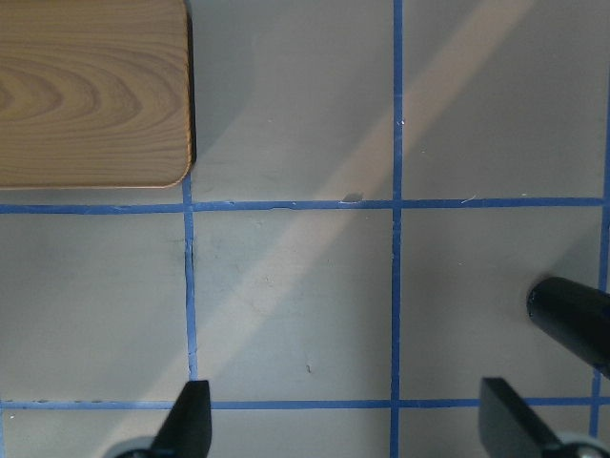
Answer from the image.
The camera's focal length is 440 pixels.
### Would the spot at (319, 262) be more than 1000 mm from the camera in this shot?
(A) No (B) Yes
A

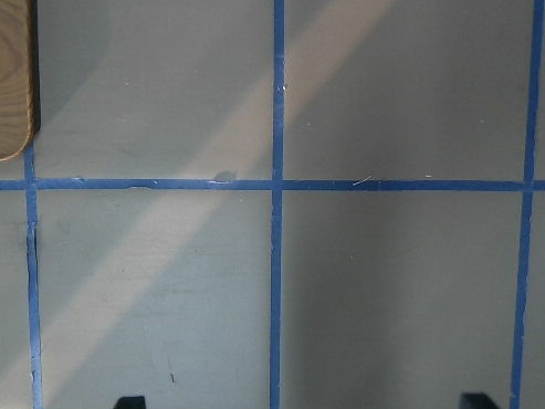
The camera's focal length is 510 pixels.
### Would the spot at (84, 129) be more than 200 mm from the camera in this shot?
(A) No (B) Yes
B

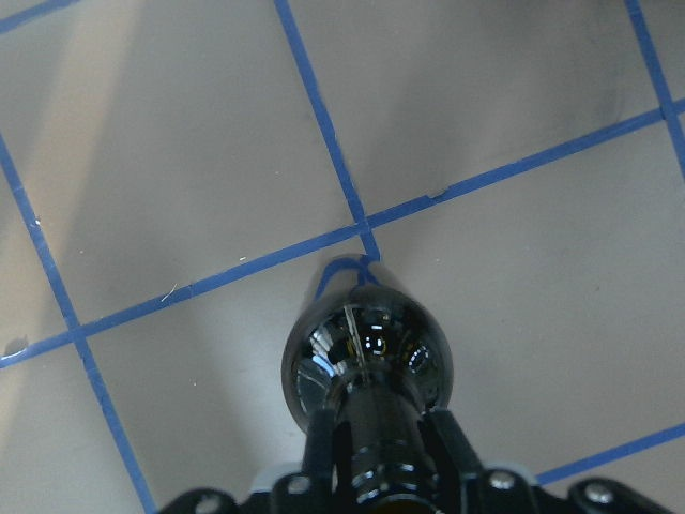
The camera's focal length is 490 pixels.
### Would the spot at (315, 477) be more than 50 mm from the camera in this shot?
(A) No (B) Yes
B

